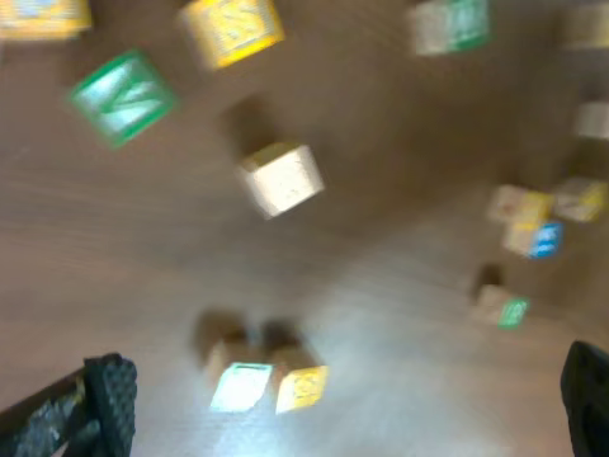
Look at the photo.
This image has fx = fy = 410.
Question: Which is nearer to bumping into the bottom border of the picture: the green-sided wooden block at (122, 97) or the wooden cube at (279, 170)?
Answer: the wooden cube

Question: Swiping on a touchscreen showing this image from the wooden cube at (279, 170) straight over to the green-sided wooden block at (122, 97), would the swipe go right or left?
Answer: left

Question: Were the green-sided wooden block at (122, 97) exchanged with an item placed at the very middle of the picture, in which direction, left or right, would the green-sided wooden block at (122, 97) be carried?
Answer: right

